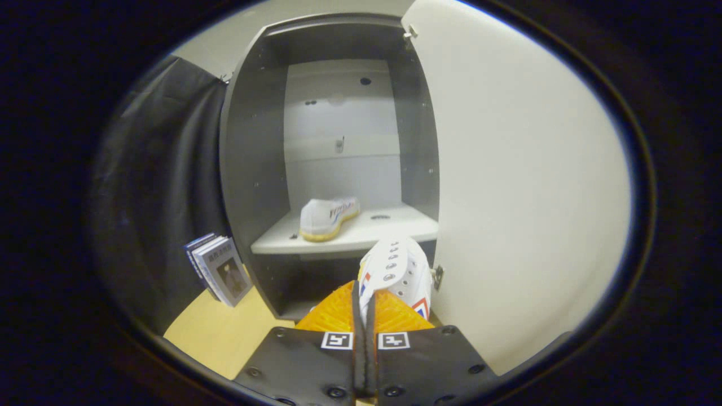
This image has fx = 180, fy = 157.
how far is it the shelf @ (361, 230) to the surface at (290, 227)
0.153 m

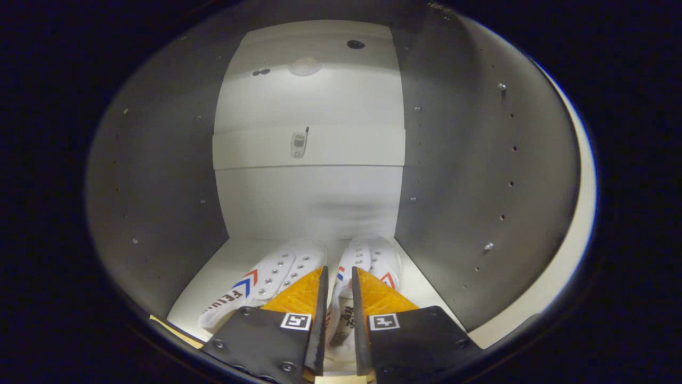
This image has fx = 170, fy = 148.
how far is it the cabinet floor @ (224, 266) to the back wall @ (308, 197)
0.195 m

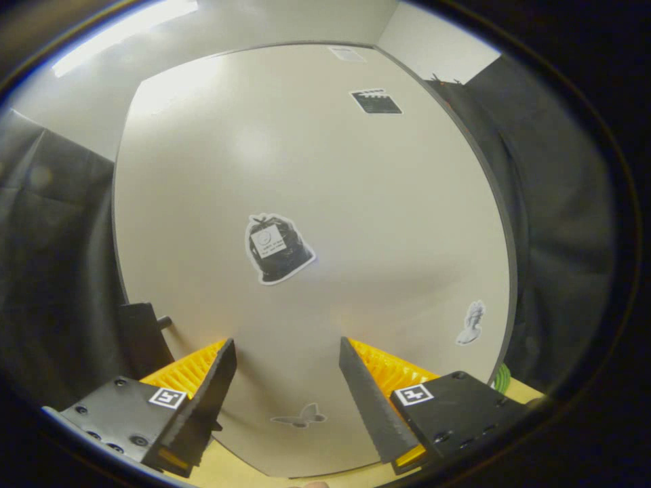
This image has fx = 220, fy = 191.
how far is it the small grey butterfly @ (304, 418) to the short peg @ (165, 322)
0.143 m

